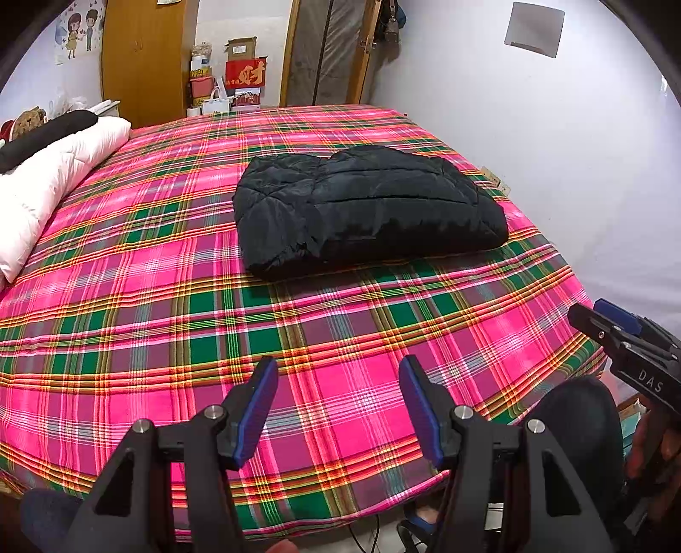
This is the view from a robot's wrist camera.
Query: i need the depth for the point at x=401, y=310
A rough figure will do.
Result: 30 centimetres
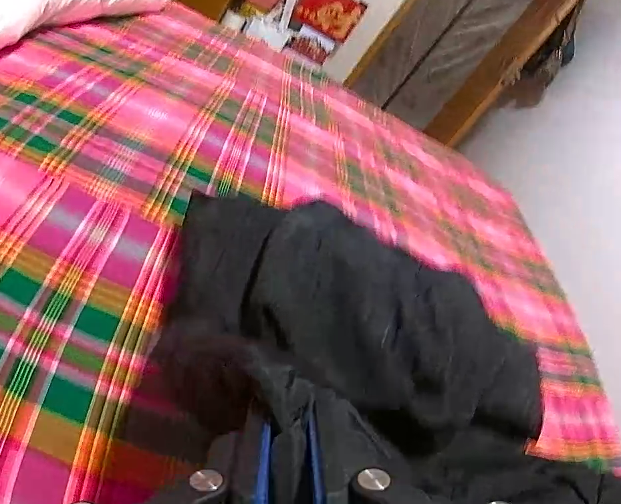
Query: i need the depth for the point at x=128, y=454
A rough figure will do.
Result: 24 centimetres
